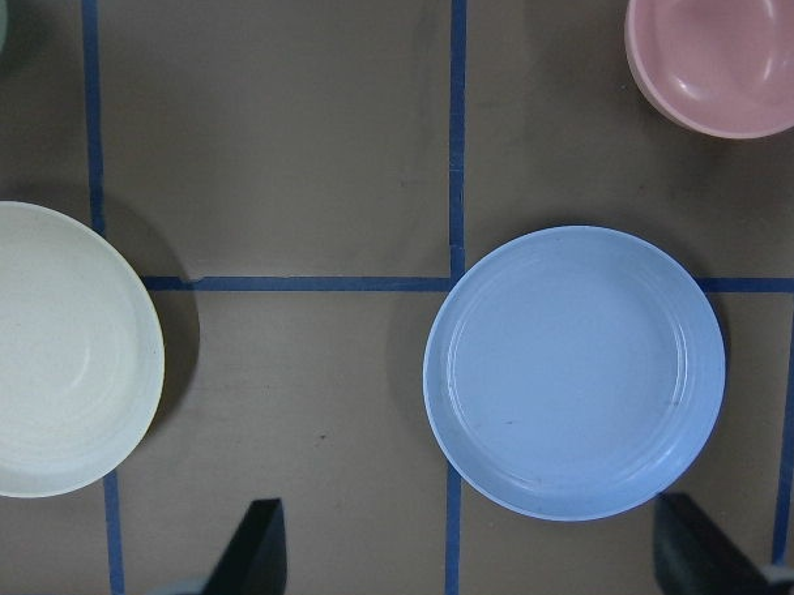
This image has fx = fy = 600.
The pink plate located at x=733, y=55 is the target. How far do I shift sideways and vertically to align? Give it in m. Positive means right and down.
Answer:
0.192, -0.190
From the camera, how far is the pink plate located at x=733, y=55? Give it in m.
Answer:
0.394
Tell me the sideways offset of the blue plate located at x=576, y=356 relative to the end effector. Give it in m. Count right as positive.
Answer:
0.095
In the direction the gripper is pointing, how far off is the blue plate located at x=576, y=356? Give it in m.
Answer:
0.260
